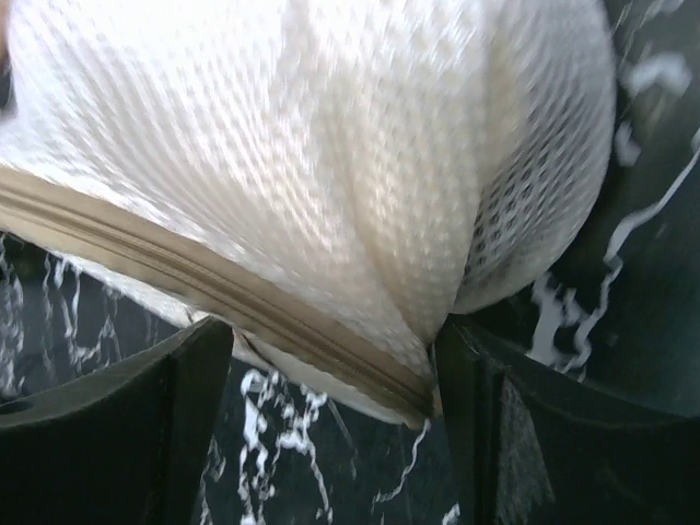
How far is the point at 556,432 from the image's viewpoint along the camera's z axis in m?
0.063

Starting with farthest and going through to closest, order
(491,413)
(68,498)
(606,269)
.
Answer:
(606,269)
(491,413)
(68,498)

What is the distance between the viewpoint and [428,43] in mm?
101

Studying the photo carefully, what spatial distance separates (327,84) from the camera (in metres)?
0.105

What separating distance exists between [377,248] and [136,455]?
0.065 m

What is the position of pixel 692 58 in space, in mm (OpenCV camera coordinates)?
(96, -57, 130)

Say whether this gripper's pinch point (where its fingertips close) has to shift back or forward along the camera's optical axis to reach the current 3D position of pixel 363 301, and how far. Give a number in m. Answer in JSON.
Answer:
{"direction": "back", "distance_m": 0.035}

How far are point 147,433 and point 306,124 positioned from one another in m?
0.071

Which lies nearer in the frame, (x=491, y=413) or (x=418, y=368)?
(x=491, y=413)

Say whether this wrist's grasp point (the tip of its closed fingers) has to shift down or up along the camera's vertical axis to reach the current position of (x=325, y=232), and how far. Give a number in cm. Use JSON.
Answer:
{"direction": "up", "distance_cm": 2.6}

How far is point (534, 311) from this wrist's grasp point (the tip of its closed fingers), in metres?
0.075

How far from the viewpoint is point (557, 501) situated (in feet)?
0.211

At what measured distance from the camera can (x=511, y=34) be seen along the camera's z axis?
0.106 m

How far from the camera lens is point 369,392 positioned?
0.400ft

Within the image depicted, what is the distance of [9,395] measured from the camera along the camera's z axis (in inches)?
19.70

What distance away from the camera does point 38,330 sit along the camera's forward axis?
42.3 centimetres

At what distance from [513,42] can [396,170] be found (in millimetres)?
39

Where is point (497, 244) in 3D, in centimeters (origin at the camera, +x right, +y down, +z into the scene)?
(4.0, -0.5, 12.8)

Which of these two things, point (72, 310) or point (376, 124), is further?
point (72, 310)

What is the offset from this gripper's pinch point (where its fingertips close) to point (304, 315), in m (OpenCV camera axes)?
(-0.005, -0.006, -0.036)

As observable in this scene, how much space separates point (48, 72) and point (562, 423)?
0.413 feet

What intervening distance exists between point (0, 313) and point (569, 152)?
536mm

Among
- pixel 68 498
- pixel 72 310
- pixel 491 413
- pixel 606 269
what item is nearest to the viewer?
pixel 68 498

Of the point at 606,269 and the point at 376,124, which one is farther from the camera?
the point at 606,269

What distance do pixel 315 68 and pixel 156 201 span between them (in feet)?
0.155

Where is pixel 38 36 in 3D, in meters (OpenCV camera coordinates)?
(-0.071, -0.052, 0.109)

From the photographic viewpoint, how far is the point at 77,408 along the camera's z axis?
72 millimetres
